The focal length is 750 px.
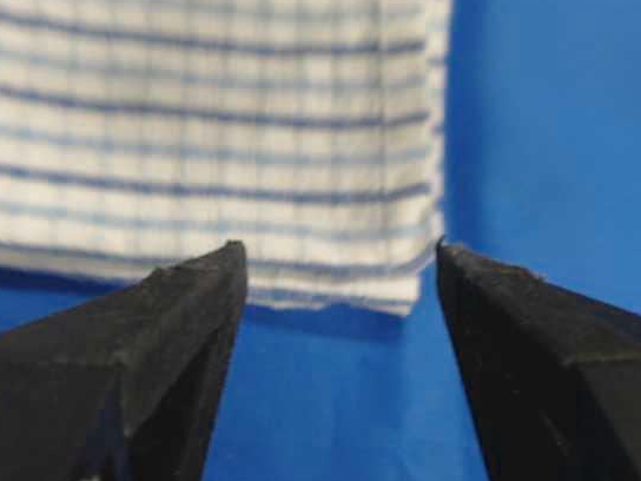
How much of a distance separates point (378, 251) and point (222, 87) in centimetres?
8.2

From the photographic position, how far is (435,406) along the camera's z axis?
257 millimetres

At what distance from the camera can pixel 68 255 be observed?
25.0cm

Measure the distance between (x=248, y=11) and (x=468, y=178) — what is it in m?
0.103

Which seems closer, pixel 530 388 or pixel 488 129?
pixel 530 388

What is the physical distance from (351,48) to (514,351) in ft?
0.649

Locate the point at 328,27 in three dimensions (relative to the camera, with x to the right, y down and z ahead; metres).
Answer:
(0.003, -0.080, 0.281)

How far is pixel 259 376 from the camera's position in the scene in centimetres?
25.2

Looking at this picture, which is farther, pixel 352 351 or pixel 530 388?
pixel 352 351

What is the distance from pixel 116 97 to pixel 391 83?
0.100 meters

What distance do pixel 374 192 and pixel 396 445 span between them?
8.8cm

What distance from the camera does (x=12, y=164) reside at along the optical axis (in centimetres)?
25.6

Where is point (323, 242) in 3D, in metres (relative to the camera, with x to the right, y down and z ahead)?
(0.001, 0.001, 0.261)

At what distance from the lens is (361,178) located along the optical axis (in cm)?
27.0

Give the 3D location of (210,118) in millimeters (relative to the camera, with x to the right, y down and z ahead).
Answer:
(-39, -44, 268)

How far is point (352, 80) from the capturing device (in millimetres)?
278

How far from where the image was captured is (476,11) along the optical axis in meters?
0.289

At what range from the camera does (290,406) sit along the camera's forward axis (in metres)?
0.251

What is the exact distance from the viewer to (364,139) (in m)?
0.273

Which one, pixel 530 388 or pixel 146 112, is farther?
pixel 146 112

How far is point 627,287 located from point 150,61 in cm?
18.9
